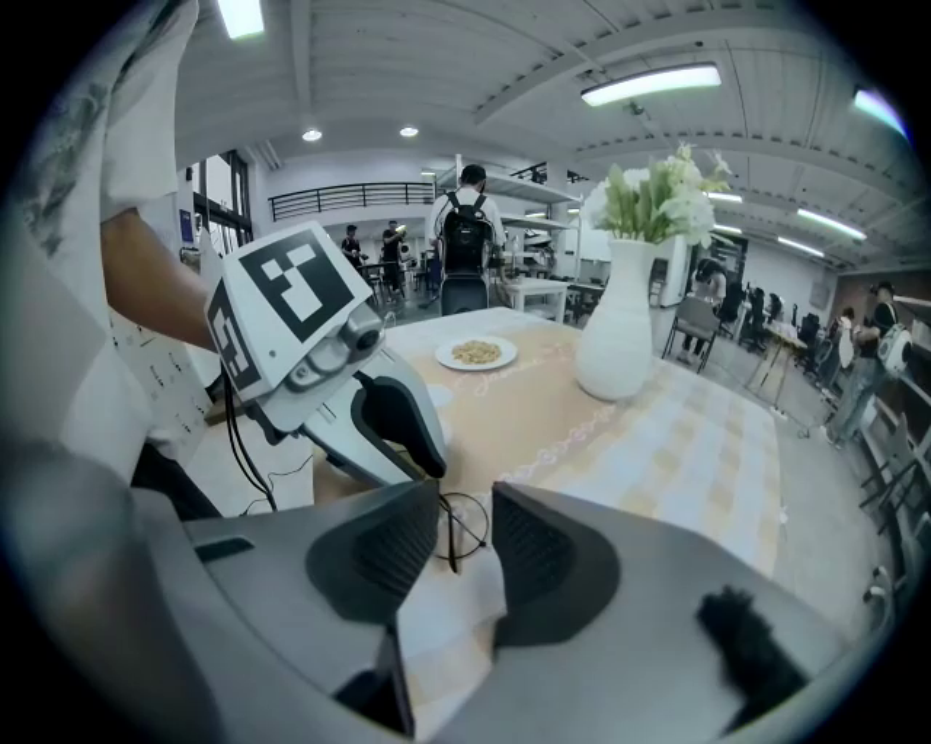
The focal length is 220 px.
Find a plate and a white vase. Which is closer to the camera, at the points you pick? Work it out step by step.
Plate: pixel (509, 352), depth: about 40.1 cm
White vase: pixel (616, 345), depth: about 23.5 cm
Depths: 23.5 < 40.1
Closer to the camera: white vase
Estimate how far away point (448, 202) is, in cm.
117.2
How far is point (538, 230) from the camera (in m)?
2.701
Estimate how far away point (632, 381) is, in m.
0.240
